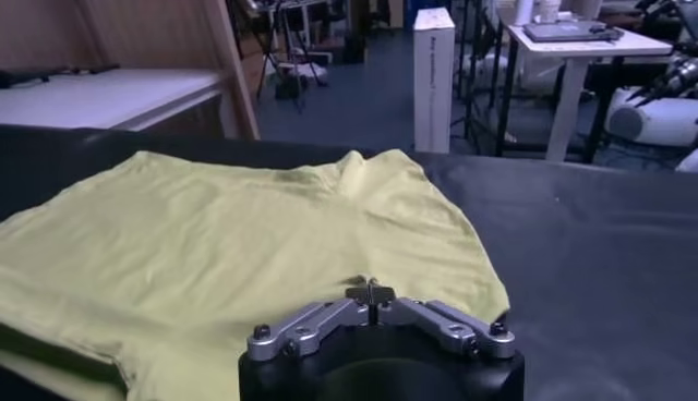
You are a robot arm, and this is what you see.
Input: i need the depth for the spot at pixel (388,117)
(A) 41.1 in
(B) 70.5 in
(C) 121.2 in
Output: C
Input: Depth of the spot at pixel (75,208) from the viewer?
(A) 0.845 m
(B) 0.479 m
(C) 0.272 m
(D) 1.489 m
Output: B
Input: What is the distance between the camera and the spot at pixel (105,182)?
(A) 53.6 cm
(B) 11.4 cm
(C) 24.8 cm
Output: A
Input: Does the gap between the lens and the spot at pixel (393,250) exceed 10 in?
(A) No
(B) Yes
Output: B
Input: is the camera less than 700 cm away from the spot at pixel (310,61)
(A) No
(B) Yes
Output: B
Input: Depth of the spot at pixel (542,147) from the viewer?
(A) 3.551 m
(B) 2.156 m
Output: B
